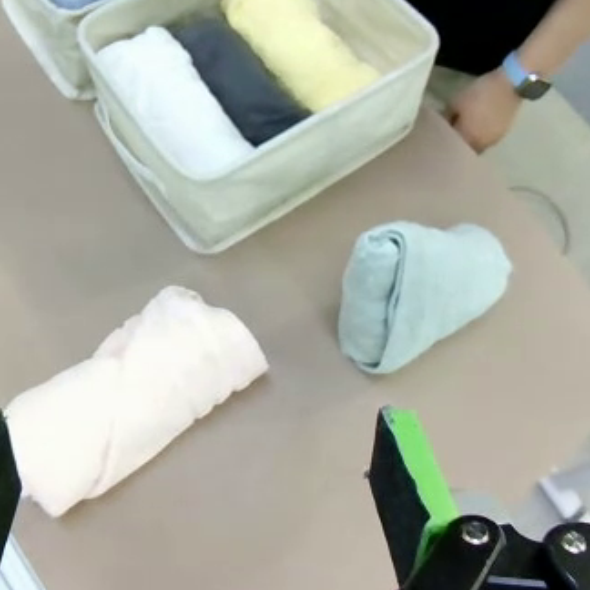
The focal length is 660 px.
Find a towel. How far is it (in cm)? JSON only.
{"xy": [110, 412], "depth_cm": 49.7}
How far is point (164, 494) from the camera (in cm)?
54.0
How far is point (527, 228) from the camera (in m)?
0.638
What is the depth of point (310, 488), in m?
0.540
